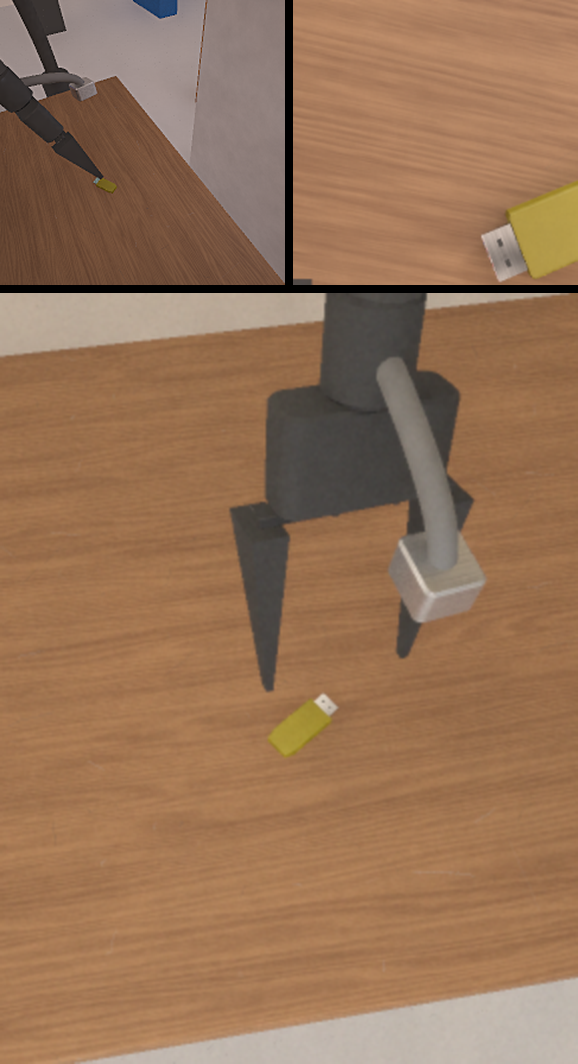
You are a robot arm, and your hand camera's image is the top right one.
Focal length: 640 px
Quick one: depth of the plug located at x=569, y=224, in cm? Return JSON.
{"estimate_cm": 17.7}
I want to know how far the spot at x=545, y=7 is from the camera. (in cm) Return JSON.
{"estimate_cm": 18.4}
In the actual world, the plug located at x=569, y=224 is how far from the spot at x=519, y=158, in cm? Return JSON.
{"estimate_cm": 2.4}
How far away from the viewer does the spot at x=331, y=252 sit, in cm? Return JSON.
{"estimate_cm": 18.2}
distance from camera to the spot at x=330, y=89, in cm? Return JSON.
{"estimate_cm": 18.1}
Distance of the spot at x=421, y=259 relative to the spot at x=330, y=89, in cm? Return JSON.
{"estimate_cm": 5.4}
